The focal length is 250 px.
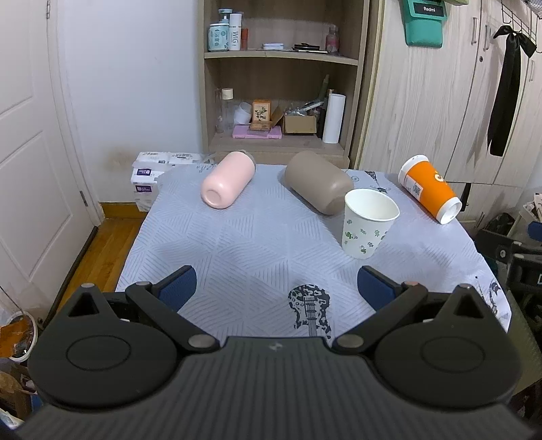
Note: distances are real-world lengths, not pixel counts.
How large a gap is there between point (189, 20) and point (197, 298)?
1055mm

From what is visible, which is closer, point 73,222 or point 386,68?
point 386,68

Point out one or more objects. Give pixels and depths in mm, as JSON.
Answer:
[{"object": "pink cup", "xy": [228, 183], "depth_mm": 387}, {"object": "white paper cup", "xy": [368, 223], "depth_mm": 294}, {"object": "brown cup", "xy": [318, 181], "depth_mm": 386}]

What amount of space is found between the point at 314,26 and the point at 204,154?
2.127ft

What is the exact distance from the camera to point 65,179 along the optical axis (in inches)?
38.90

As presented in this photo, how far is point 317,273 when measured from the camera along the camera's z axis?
31.8cm

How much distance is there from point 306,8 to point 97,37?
3.092ft

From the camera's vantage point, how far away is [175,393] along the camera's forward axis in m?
0.040

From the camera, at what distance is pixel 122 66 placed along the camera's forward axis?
2.834ft

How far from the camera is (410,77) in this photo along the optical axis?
0.599m

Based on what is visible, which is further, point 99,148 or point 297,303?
point 99,148

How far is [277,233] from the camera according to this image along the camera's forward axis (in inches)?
14.72

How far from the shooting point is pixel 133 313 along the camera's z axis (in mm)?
80

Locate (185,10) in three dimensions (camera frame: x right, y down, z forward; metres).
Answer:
(-0.366, -0.820, 0.755)

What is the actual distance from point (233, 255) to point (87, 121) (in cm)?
124.2

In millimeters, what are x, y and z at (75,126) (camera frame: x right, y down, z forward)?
(-1069, -445, 985)

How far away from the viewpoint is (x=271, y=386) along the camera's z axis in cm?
4.5

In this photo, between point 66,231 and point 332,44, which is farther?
point 66,231
